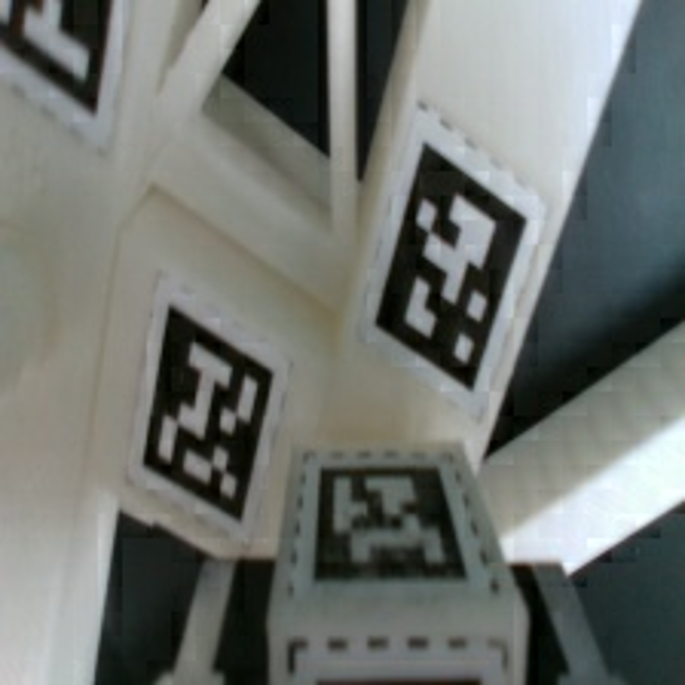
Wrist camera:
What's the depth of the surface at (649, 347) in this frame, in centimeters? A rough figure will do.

19

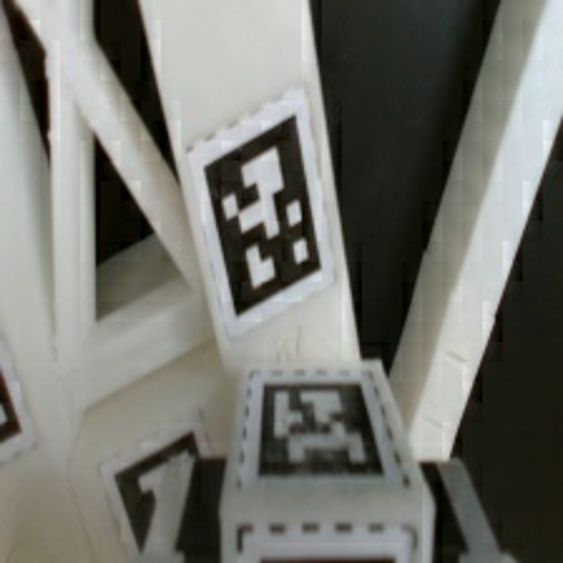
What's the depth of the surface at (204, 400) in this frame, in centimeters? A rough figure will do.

9

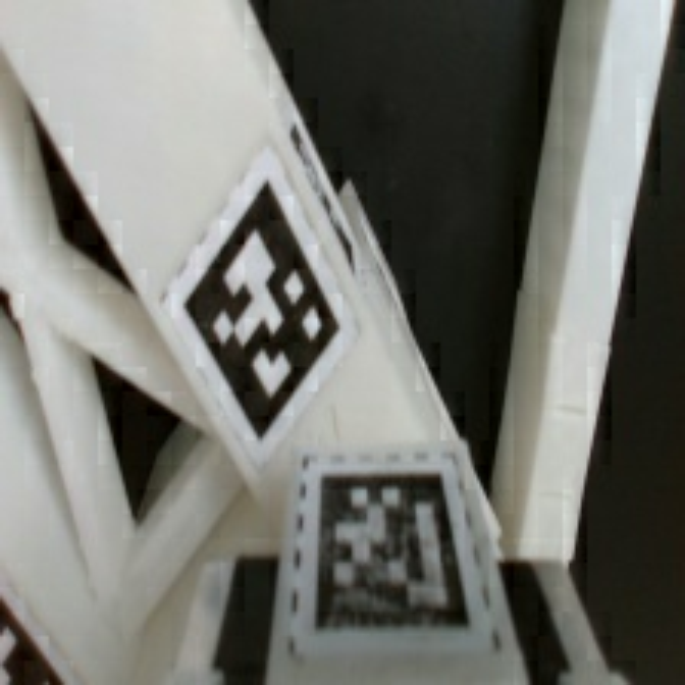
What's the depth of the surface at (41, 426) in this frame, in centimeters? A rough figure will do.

11

